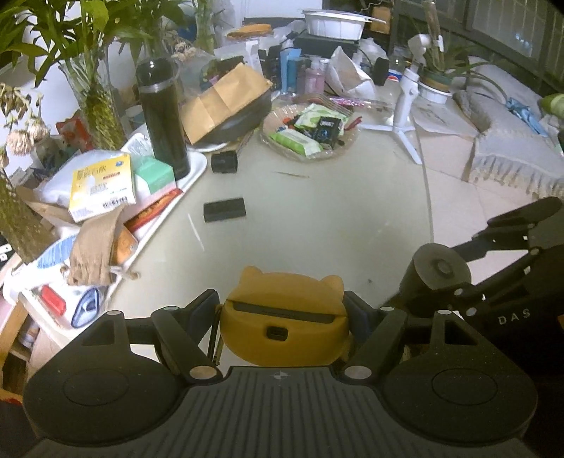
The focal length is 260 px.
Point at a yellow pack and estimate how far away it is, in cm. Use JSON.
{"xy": [102, 185], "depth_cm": 33.2}
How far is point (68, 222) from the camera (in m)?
0.31
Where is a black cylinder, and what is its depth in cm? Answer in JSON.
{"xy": [155, 73], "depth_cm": 32.1}
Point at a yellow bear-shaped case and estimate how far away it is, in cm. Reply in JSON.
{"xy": [284, 320], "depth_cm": 11.6}
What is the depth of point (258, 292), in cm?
12.6
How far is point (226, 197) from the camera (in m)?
0.46
